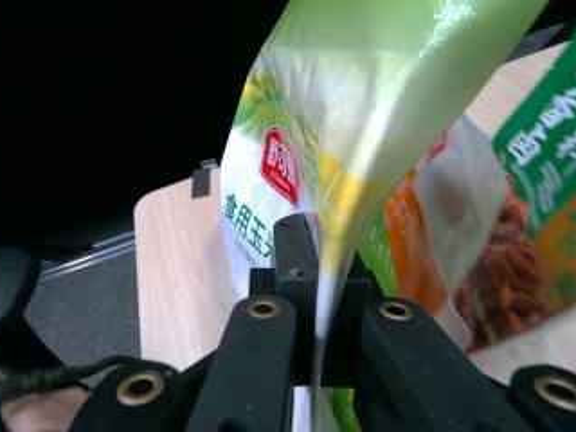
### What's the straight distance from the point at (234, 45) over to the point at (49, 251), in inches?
around 34.7 in

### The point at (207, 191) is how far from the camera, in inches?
around 17.8 in

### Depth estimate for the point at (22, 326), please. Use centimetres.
around 44.0 cm

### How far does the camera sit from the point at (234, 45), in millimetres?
around 852 mm

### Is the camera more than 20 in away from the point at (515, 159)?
no

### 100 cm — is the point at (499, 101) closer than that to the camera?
yes

